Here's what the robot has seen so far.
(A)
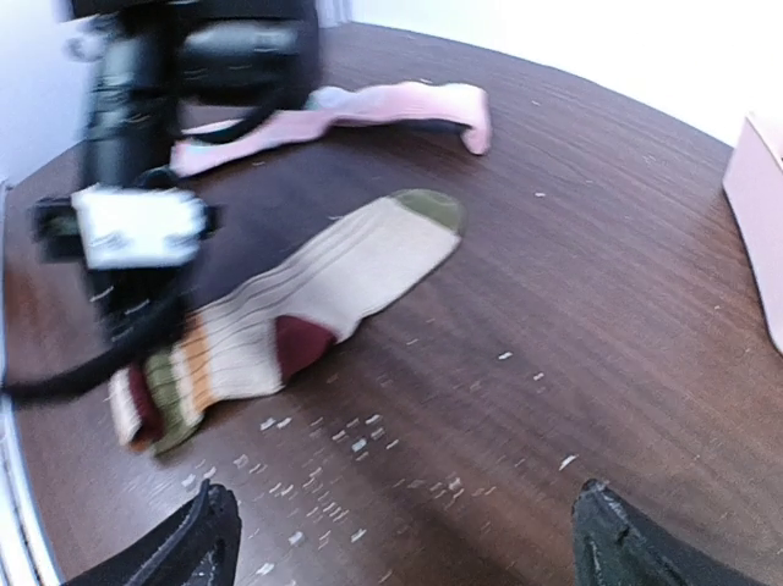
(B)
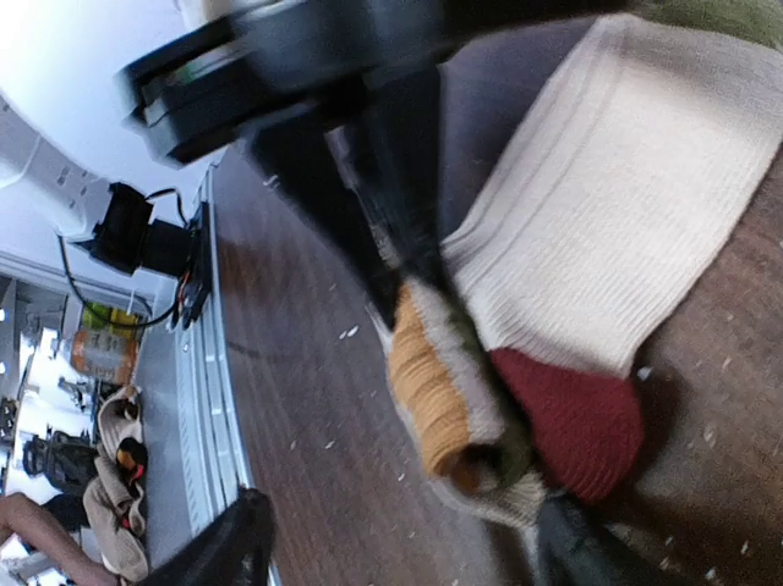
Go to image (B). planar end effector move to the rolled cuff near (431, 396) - 0.6 centimetres to the right, 2.4 centimetres up
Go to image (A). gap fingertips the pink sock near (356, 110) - 36.1 centimetres
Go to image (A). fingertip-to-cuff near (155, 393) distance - 17.8 centimetres
